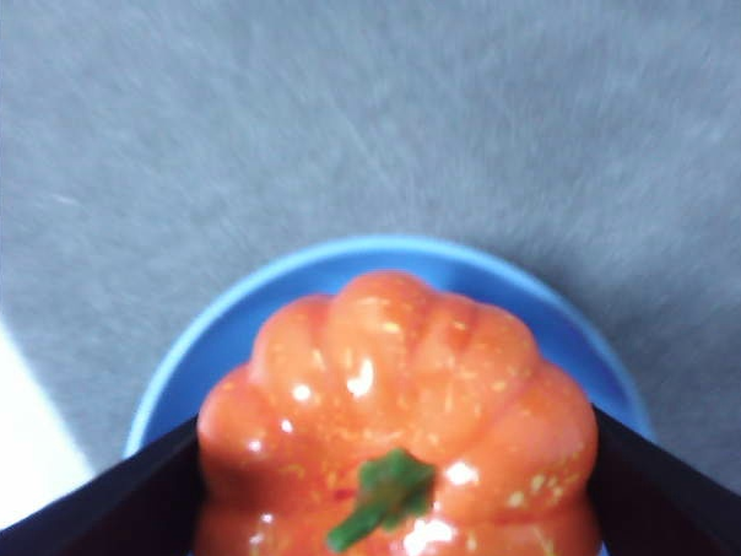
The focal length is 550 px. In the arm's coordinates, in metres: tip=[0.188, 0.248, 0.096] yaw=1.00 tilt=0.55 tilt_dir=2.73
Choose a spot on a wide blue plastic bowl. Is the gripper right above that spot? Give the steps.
Wide blue plastic bowl: pixel (216, 343)
Where the gripper would land: (400, 425)
Gap right in the picture: about -0.053 m
Gap up in the picture: about 0.020 m
Picture right, in the arm's axes = (cos(yaw), sin(yaw)) = (cos(1.00), sin(1.00)) = (0.540, 0.841)
Picture up, in the arm's axes = (-sin(yaw), cos(yaw)) = (-0.841, 0.540)
Move = gap right * picture right + gap up * picture up = -0.053 * (0.540, 0.841) + 0.020 * (-0.841, 0.540) = (-0.045, -0.034) m
Target = tip + move = (0.188, 0.248) + (-0.045, -0.034) = (0.143, 0.214) m
Length of the move = sqrt((-0.045)^2 + (-0.034)^2) = 0.056 m
Lined up (within 0.02 m)? 0.056 >= 0.02, so no
